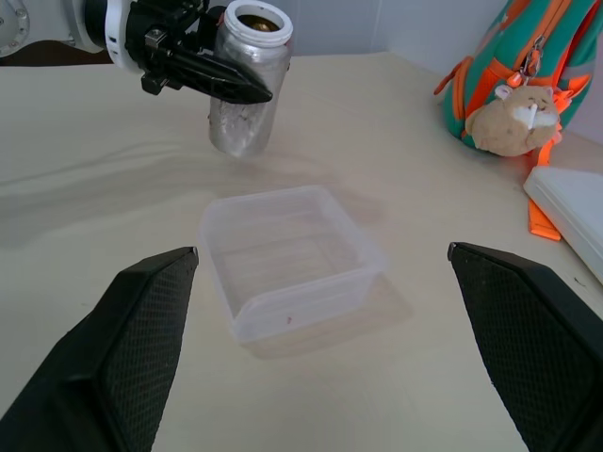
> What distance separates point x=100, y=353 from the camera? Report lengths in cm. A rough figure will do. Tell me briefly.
Estimated at 6 centimetres.
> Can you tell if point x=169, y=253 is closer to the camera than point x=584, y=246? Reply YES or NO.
YES
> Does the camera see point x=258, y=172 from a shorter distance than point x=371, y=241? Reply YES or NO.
NO
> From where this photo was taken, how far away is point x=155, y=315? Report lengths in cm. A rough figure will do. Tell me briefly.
Close to 7 centimetres.
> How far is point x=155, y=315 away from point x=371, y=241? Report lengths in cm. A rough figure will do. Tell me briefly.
Close to 27 centimetres.
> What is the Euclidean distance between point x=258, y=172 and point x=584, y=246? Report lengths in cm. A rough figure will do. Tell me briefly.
Around 31 centimetres, point to point.
